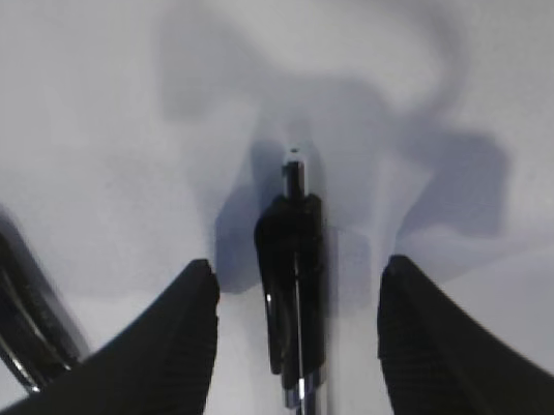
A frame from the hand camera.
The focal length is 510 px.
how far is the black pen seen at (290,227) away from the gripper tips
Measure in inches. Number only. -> 0.5
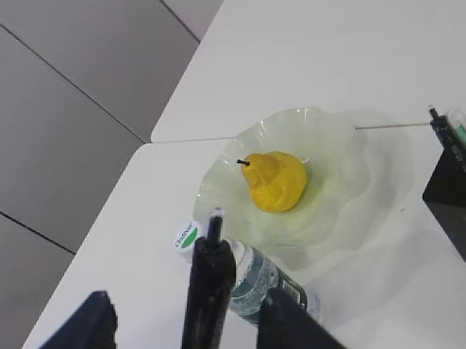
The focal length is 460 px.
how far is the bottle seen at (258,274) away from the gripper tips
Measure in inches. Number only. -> 11.4
